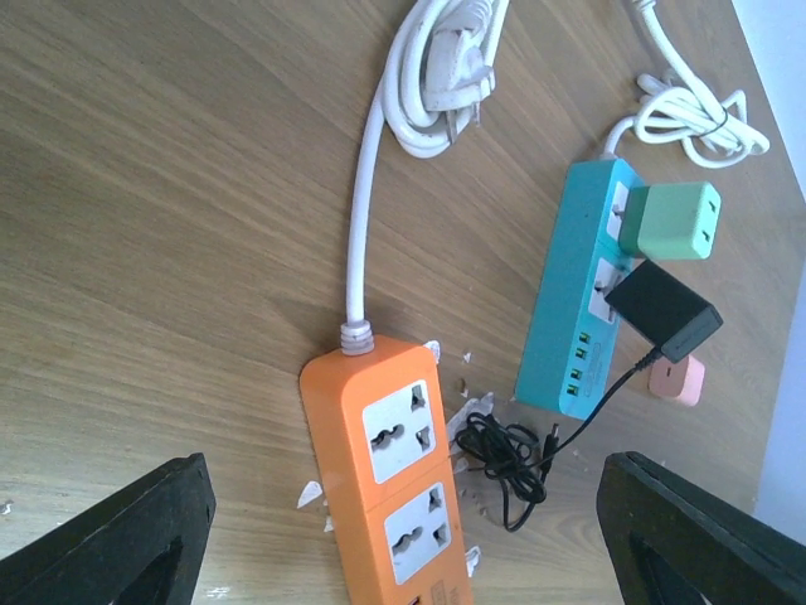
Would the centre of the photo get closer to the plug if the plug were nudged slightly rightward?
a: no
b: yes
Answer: a
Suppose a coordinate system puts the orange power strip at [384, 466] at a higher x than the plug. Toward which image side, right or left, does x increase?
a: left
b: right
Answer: a
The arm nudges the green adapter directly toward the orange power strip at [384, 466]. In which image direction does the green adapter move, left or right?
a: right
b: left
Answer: b
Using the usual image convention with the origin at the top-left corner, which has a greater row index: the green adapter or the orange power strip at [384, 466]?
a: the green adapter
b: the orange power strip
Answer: b
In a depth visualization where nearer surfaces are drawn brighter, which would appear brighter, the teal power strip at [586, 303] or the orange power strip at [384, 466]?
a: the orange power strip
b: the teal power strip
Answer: a
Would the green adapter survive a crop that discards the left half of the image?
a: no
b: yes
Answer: b
